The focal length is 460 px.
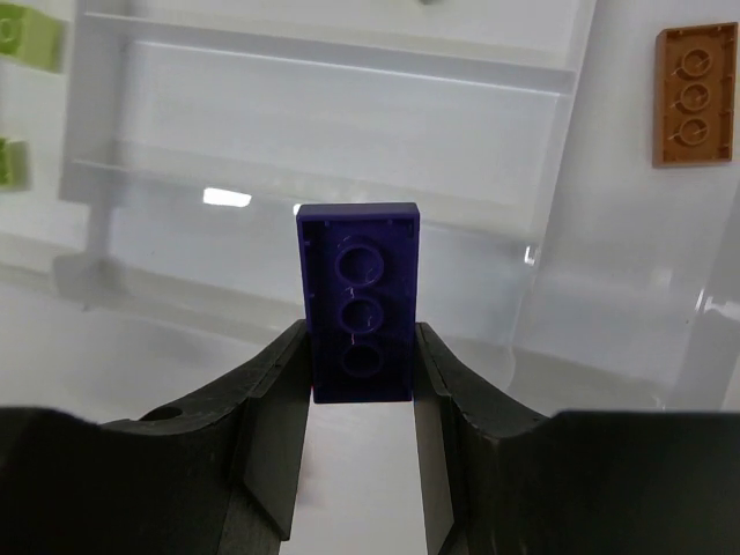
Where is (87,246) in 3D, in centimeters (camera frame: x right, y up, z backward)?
(-18.1, 1.7, -27.8)

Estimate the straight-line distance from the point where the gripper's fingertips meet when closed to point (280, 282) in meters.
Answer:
0.13

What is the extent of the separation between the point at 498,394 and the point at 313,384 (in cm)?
6.8

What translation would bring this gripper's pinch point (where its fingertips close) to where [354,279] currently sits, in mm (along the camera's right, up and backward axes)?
(-1, 18, 24)

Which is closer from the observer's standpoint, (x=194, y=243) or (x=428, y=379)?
(x=428, y=379)

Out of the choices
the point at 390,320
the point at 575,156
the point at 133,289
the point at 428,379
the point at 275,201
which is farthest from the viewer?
the point at 133,289

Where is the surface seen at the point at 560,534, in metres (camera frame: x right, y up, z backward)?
(0.014, -0.020, -0.035)

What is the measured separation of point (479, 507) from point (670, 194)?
229 millimetres

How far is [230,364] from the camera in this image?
0.28 m

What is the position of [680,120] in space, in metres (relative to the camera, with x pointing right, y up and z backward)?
(0.147, 0.075, -0.219)

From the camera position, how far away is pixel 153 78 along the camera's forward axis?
27.3 centimetres

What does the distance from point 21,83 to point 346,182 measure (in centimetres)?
22.8

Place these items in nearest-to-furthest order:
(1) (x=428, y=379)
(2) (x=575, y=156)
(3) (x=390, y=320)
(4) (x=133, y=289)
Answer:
(1) (x=428, y=379) < (3) (x=390, y=320) < (2) (x=575, y=156) < (4) (x=133, y=289)

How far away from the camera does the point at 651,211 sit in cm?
23.1

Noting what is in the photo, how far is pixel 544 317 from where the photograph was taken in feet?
0.81

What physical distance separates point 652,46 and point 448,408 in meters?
0.23

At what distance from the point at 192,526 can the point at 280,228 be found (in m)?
0.22

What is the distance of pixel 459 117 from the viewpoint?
24.3 cm

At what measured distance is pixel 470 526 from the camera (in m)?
0.06

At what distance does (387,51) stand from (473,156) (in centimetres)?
7.3

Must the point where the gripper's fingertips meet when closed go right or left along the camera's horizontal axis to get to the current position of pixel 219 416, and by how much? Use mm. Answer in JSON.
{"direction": "left", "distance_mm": 20}

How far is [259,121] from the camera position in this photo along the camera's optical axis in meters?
0.26

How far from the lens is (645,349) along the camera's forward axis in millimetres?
238

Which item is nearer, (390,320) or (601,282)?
(390,320)

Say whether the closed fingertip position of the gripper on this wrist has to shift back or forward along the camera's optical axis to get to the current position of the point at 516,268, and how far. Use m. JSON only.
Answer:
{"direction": "forward", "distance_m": 0.096}

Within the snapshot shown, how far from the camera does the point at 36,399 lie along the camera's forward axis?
315 mm

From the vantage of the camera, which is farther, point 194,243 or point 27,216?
point 27,216
